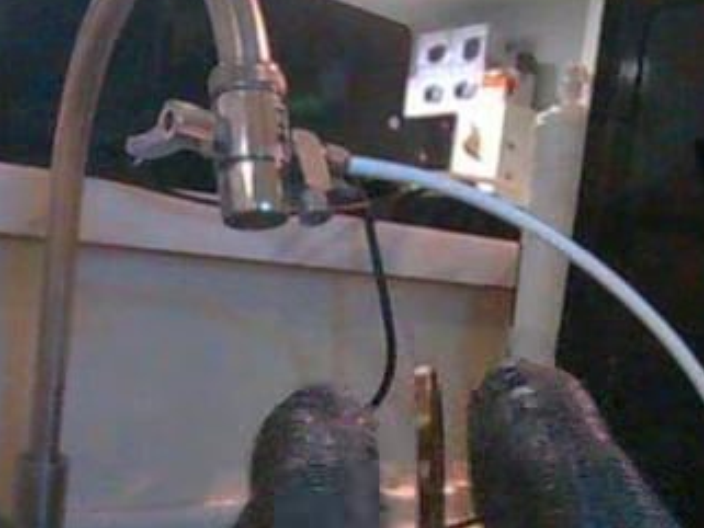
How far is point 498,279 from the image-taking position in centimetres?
68.1

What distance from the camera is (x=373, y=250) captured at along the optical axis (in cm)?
57.4

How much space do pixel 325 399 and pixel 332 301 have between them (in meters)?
0.522

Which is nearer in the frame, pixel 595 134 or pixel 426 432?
pixel 426 432

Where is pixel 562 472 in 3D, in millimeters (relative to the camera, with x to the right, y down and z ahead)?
(19, 18, 76)

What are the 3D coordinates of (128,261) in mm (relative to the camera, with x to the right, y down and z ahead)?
(-132, 0, 525)

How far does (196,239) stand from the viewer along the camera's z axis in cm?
53.2

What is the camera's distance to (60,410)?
45.1 centimetres

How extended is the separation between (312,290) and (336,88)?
146mm

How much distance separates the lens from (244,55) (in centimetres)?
32.1

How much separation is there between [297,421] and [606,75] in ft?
1.719

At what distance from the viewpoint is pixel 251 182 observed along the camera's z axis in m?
0.308

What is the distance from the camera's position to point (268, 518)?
0.237 ft

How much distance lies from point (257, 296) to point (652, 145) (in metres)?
0.265

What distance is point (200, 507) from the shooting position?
0.569 m

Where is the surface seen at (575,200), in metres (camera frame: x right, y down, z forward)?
(0.144, -0.039, 0.575)

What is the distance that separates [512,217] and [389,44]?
32.2 centimetres

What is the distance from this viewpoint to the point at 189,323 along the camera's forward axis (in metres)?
0.554

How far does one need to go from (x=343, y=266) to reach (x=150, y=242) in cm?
14.1
